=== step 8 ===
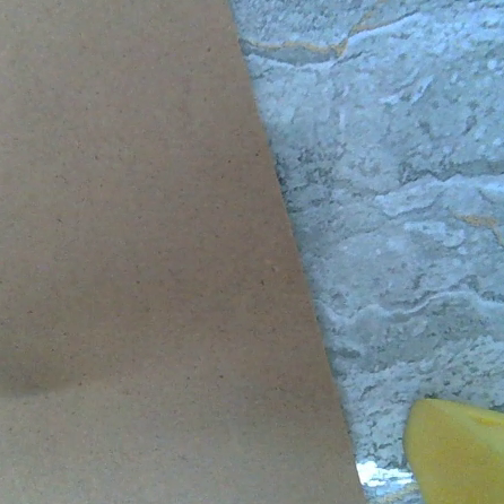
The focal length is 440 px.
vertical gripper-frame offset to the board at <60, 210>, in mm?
Up 40 mm
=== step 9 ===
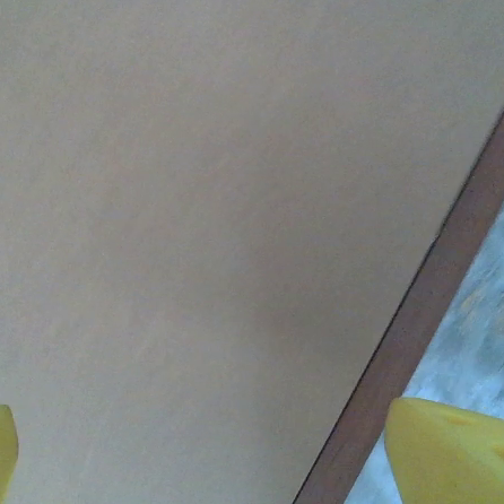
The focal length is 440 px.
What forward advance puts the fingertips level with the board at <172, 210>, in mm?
122 mm
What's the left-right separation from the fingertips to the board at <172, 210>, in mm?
Left 11 mm
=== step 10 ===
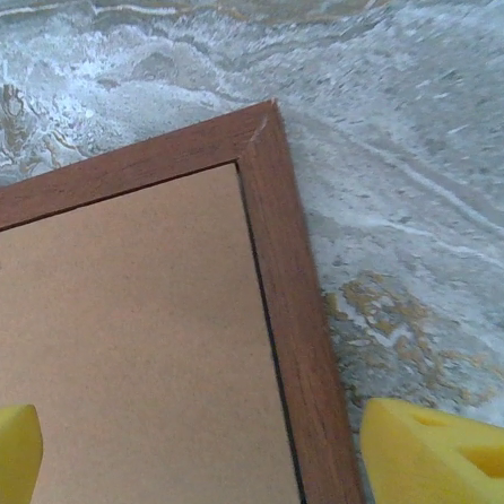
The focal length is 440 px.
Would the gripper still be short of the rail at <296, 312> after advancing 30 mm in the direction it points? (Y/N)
Y
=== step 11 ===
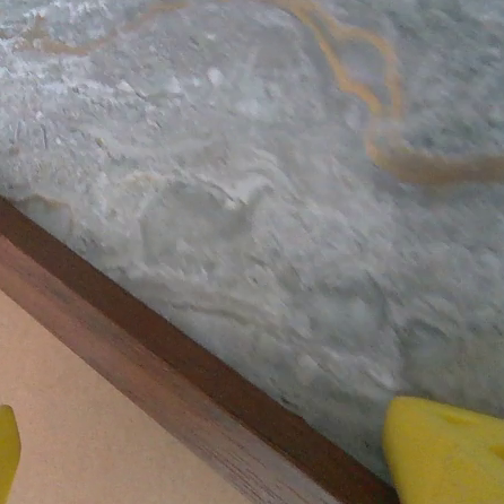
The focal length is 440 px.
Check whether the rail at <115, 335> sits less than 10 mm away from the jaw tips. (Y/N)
N
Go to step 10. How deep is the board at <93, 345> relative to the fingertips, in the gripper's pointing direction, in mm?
58 mm
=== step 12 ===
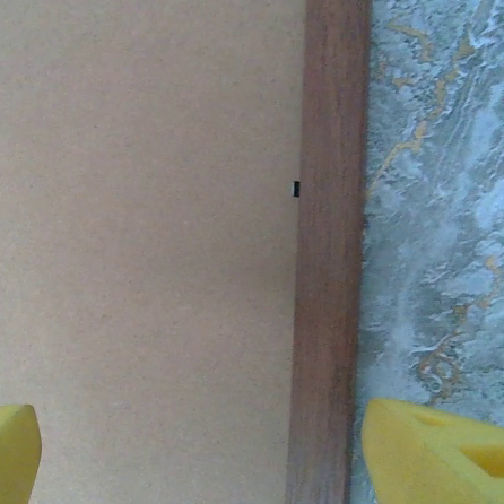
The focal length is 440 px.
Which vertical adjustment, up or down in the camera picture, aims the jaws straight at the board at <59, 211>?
Up
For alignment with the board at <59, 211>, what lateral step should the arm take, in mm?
Left 49 mm
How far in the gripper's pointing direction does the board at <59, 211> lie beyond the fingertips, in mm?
79 mm
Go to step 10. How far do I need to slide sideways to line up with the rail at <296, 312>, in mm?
Right 30 mm
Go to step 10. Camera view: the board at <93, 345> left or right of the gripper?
Left
